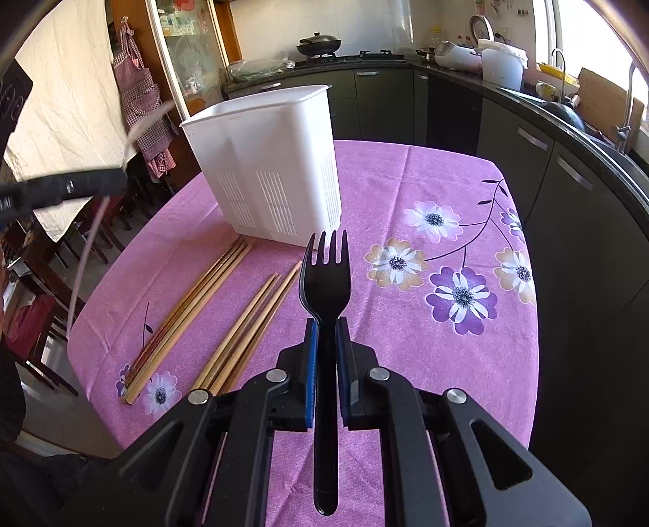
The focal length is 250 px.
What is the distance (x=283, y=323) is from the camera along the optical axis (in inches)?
8.51

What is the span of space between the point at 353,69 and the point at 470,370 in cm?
173.0

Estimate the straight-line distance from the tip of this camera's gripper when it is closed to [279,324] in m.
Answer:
0.095

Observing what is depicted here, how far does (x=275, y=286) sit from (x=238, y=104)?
19.7 centimetres

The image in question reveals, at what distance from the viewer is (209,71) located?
113.0 cm

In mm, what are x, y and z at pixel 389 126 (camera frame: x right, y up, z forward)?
(482, 1011, 1546)

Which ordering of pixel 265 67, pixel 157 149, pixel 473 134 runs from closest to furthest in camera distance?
pixel 473 134 < pixel 157 149 < pixel 265 67

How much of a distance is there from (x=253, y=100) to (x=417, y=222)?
22.4 centimetres

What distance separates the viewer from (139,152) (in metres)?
1.046

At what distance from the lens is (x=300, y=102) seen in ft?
0.470

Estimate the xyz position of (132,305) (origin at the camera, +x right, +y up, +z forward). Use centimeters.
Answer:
(-25.1, -5.0, 25.9)

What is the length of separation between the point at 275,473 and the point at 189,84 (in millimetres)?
1603

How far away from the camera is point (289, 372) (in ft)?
0.275

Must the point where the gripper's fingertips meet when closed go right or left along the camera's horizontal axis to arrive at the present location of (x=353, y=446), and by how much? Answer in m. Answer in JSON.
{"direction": "right", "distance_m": 0.021}

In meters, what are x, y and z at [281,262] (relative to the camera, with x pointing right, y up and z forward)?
(-0.043, 0.005, 0.263)

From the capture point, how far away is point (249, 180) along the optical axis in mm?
217

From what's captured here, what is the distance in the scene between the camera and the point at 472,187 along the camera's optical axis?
0.993 ft

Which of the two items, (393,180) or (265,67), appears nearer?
(393,180)

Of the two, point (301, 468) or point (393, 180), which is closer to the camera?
point (301, 468)

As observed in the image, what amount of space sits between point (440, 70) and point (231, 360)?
1435 millimetres

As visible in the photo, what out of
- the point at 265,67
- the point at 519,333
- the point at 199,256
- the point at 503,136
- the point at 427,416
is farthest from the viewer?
the point at 265,67

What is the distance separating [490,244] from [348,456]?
0.824 ft

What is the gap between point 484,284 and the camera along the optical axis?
0.205 m

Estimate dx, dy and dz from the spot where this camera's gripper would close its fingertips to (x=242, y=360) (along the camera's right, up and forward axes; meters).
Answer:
(-0.069, -0.043, 0.067)

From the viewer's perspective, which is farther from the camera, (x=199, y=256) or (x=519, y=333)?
(x=199, y=256)

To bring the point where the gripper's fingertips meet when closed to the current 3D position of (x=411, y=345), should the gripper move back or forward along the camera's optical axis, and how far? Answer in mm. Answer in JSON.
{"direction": "forward", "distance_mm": 55}

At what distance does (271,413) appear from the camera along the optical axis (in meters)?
0.065
